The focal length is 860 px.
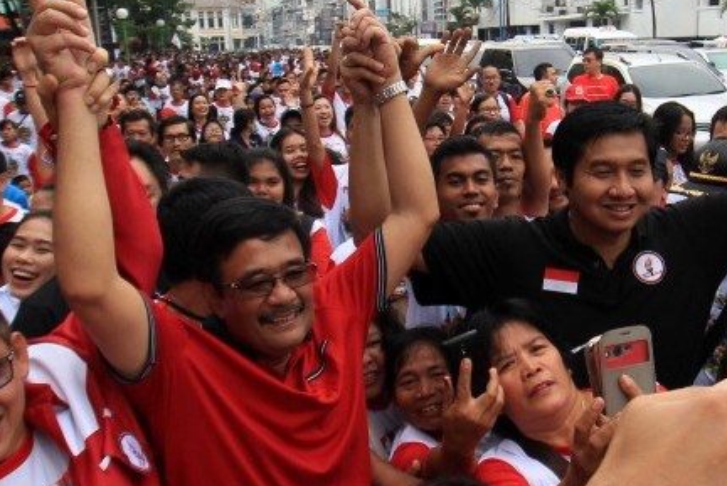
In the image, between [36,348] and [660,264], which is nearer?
[36,348]

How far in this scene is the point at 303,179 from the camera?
5470mm

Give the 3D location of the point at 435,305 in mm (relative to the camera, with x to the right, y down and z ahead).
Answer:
(244, 216, 2932)

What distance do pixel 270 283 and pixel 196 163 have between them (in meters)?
2.44

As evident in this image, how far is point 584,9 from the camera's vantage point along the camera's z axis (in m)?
56.0

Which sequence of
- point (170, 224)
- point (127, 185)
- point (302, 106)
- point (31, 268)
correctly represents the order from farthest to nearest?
point (302, 106) → point (31, 268) → point (170, 224) → point (127, 185)

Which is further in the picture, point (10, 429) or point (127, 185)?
point (127, 185)

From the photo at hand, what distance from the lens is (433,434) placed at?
2564 mm

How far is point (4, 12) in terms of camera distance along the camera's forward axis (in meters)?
25.0

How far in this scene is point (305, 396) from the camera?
6.34ft

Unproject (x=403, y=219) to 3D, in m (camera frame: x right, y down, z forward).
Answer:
(0.11, -0.06, 2.42)

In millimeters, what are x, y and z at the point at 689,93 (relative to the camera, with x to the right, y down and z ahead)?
(4794, -2181, 12917)

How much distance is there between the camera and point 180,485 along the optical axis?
1.86 metres

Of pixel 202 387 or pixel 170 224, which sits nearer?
pixel 202 387

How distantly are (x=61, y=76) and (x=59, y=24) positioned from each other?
0.43 feet

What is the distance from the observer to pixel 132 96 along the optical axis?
1212 cm

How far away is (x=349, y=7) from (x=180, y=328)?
117 cm

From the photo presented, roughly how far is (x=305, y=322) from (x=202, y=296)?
1.04 ft

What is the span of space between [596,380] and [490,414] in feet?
0.84

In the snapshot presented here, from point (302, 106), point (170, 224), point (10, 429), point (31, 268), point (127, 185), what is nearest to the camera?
point (10, 429)

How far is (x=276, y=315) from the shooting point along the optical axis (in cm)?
196

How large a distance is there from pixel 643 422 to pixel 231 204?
1.42 meters

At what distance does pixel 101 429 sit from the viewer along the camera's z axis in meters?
1.77
